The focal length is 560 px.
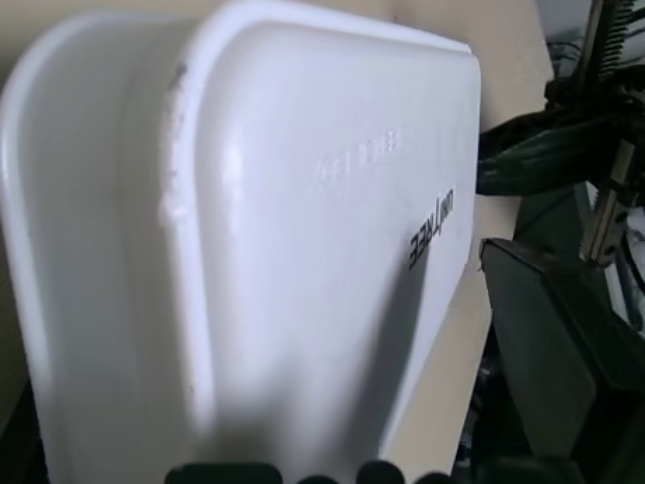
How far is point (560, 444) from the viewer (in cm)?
8.8

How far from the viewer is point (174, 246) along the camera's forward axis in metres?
0.060

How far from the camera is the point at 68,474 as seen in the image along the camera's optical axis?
0.237 feet

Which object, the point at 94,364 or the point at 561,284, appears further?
the point at 561,284

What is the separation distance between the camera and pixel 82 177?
6.3cm

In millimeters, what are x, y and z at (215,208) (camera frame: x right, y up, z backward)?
(-12, 4, -61)

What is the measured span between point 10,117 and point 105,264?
21mm

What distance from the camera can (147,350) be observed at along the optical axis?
0.064 metres

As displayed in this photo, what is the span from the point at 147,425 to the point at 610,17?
25.1cm

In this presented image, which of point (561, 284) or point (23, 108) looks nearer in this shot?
point (23, 108)

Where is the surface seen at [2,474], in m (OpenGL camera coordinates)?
(-0.040, -0.029, -0.067)

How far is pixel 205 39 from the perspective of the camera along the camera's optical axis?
0.062m

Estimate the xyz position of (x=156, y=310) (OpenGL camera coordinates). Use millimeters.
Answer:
(-19, -8, -62)

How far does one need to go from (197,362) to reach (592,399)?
56 millimetres

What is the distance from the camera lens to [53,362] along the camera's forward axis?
69 mm

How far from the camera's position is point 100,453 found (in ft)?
0.232

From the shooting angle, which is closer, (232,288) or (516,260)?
(232,288)

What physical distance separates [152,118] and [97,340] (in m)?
0.029

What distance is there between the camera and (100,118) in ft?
0.203

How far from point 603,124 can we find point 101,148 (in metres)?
0.242
